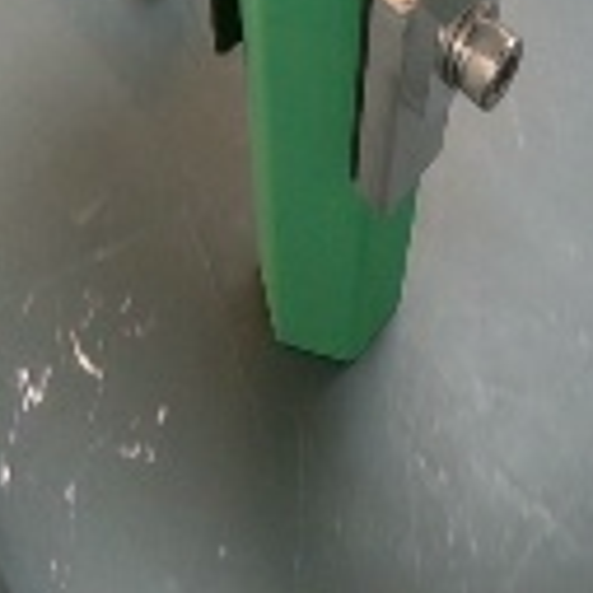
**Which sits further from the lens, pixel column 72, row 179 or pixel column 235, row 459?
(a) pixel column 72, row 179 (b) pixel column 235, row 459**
a

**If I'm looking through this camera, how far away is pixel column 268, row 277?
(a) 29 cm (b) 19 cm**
b

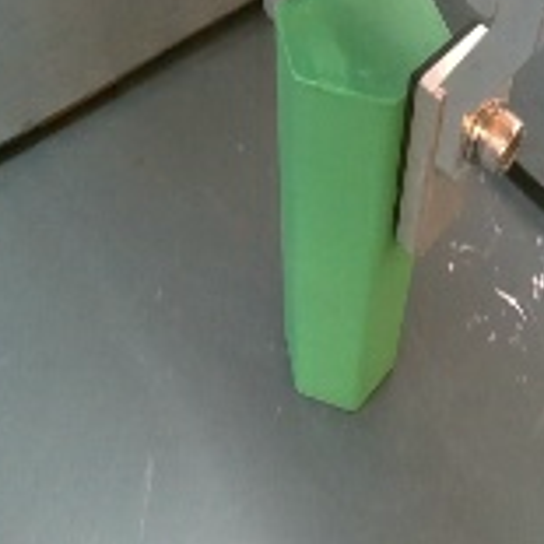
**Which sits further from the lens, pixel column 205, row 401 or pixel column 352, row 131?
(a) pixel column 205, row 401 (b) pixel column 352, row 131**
a

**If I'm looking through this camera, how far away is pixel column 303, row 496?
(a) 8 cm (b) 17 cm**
b

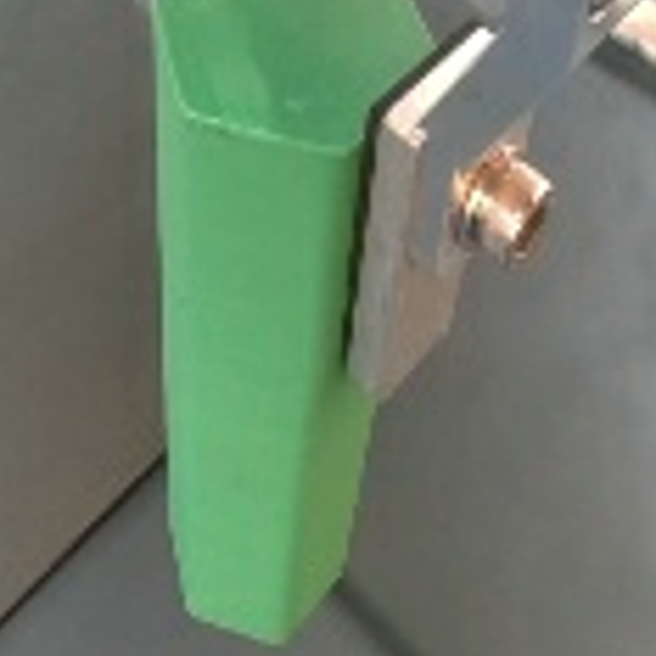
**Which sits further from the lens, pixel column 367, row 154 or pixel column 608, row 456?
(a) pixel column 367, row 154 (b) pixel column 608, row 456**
b

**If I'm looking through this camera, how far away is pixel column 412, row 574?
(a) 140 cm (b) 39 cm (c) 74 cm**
b

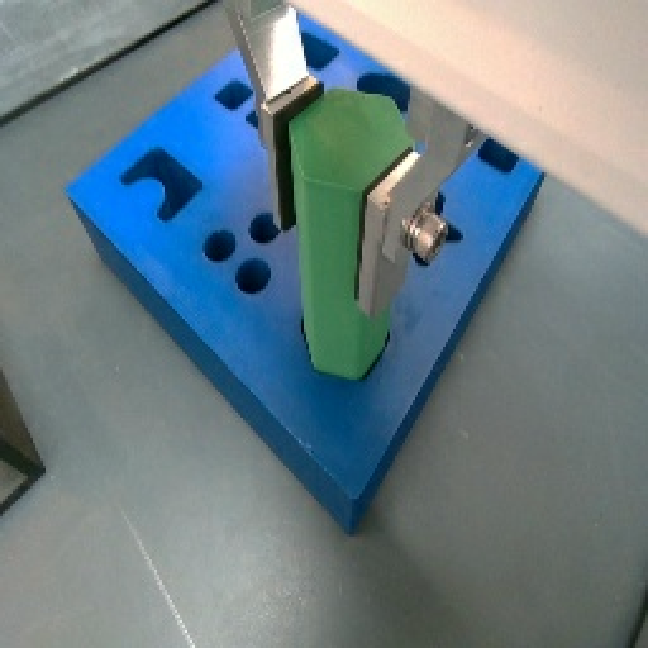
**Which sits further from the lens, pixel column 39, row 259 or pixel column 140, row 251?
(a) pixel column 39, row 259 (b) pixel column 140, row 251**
a

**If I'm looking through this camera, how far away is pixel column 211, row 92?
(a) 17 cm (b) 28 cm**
b

